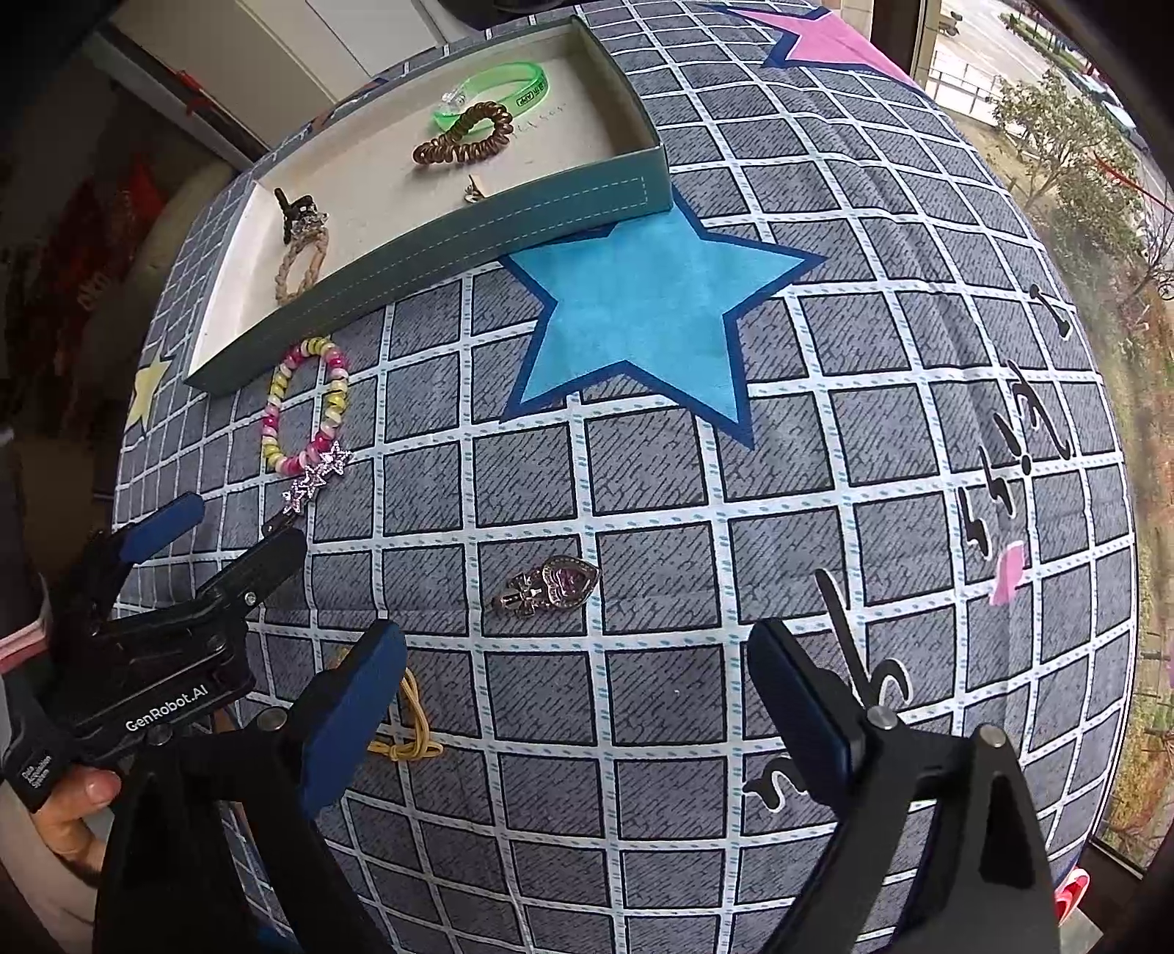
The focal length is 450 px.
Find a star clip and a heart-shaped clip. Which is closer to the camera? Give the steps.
Star clip: pixel (316, 478), depth ≈ 17.8 cm
Heart-shaped clip: pixel (547, 584), depth ≈ 14.4 cm
Depths: 14.4 < 17.8
Closer: heart-shaped clip
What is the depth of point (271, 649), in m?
0.181
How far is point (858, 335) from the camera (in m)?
0.132
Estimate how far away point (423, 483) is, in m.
0.168
